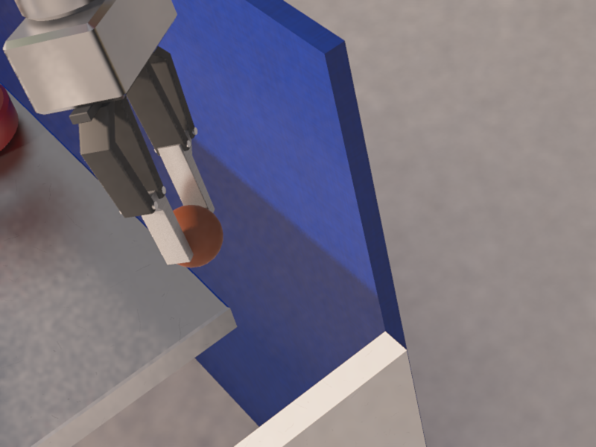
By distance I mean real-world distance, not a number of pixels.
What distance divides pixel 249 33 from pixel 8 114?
320 mm

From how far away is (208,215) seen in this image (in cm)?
72.2

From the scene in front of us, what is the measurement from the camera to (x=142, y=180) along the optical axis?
67.6cm

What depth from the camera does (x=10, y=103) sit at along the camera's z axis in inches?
45.82

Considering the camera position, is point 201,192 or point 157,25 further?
point 201,192

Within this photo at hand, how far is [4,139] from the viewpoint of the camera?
45.37 inches

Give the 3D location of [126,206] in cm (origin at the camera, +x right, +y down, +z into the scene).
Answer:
(-9.9, -1.0, 66.8)

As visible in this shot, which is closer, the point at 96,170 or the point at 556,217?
the point at 96,170

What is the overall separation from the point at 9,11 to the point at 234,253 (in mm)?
540

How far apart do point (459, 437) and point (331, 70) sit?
3.561 feet

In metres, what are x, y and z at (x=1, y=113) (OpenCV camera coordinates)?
(-0.294, -0.109, 1.144)

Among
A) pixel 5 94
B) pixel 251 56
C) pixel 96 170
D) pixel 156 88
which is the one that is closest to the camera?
pixel 96 170

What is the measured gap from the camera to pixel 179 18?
108.2 centimetres

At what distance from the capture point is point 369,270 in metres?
1.052

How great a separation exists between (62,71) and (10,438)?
1.331ft

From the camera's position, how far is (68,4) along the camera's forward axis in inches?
24.01

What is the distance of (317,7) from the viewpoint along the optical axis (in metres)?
2.657
